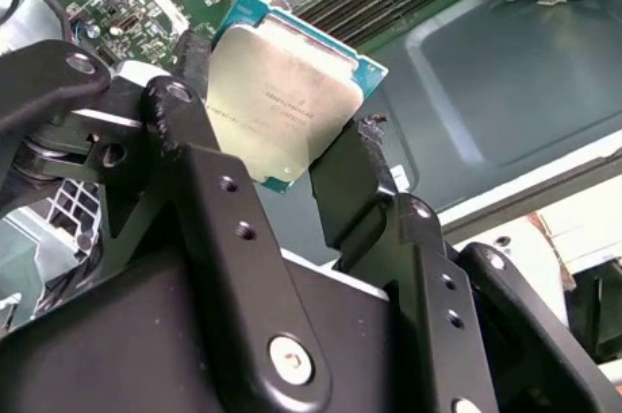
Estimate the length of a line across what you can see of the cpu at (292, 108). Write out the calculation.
Physical size ≈ 4.1 cm
Opposite edges: (210, 61), (338, 134)
Size in pixels = √((338 − 210)² + (134 − 61)²) = 147 px
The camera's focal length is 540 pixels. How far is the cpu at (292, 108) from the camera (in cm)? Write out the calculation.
Distance = focal length × physical size / size in pixels = 540 × 4.1 / 147 = 15.1 cm
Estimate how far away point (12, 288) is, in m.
0.325
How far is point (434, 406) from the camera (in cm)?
6.7
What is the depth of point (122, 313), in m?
0.066
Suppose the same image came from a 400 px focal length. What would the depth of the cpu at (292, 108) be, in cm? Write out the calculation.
Distance = focal length × physical size / size in pixels = 400 × 4.1 / 147 = 11.2 cm
